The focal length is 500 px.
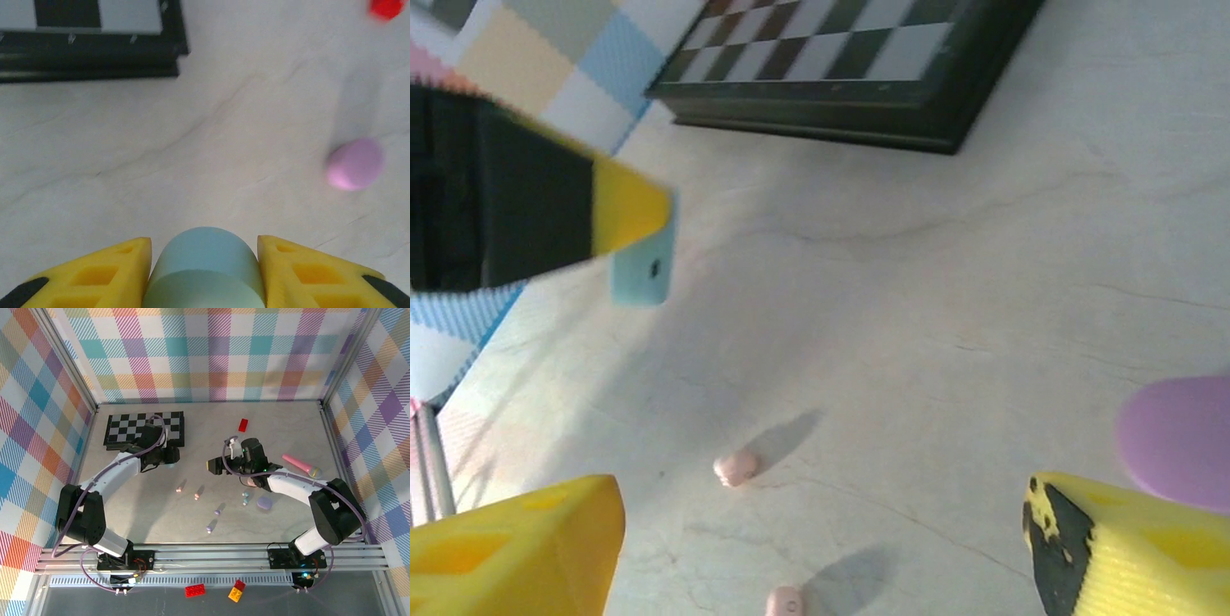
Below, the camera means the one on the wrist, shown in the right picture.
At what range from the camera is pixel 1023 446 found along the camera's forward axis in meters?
0.204

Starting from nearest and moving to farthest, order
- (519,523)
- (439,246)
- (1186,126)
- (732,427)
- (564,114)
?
1. (519,523)
2. (439,246)
3. (1186,126)
4. (732,427)
5. (564,114)

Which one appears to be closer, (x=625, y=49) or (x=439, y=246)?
(x=439, y=246)

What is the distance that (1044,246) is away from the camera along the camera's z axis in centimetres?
23.7

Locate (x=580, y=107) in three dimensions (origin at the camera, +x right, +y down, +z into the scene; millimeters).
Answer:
(-284, -245, 605)

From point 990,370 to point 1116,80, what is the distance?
0.537 ft

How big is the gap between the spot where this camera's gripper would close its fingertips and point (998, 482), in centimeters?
13.8

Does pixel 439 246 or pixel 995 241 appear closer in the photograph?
pixel 439 246

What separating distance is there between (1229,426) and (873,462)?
13.7 cm

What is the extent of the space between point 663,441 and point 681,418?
0.019 meters

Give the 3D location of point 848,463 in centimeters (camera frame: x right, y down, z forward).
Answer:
(1.7, 7.5, 24.6)

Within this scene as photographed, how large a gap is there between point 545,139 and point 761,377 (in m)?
0.182

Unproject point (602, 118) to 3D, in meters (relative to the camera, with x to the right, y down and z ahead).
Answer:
(-0.264, -0.239, 0.626)

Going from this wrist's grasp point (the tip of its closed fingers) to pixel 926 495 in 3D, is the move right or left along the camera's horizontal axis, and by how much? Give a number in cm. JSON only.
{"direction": "right", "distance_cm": 4.8}

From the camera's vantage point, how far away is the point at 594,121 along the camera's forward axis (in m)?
0.621

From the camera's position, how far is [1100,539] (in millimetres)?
69

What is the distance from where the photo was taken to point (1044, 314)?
223mm

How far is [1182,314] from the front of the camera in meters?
0.192

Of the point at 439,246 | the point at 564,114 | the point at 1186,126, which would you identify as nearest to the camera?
the point at 439,246

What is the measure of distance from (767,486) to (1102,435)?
0.161 metres

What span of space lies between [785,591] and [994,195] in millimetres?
220

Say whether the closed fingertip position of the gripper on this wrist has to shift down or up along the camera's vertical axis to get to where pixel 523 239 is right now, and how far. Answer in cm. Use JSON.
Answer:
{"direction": "up", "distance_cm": 5.8}

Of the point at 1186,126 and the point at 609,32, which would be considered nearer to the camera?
the point at 1186,126

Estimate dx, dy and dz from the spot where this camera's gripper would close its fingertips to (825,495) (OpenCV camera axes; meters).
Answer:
(0.004, 0.056, 0.153)

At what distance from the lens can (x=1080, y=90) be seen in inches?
10.33

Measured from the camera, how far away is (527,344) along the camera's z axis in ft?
1.671

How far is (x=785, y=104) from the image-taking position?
0.348 meters
